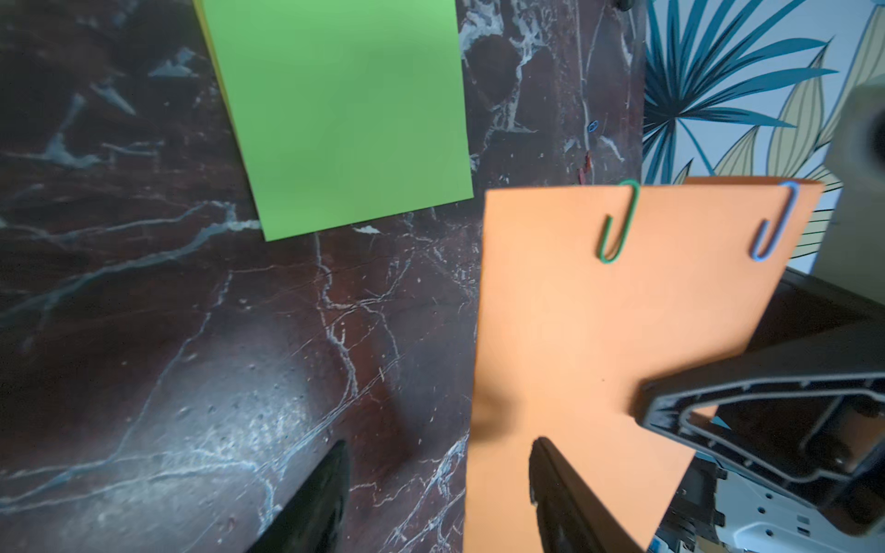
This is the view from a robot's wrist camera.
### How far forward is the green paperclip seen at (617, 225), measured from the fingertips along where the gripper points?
1.9 centimeters

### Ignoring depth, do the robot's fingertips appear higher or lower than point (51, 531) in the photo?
higher

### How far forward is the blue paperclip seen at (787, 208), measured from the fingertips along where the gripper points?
2.4 centimeters

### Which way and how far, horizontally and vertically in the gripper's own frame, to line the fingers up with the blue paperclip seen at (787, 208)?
9.8 centimeters to the right; 6.4 centimeters up

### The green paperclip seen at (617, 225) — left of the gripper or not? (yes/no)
no

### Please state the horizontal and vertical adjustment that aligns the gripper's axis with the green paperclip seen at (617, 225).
4.8 centimeters to the right; 6.1 centimeters up

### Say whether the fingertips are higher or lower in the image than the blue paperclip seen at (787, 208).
lower

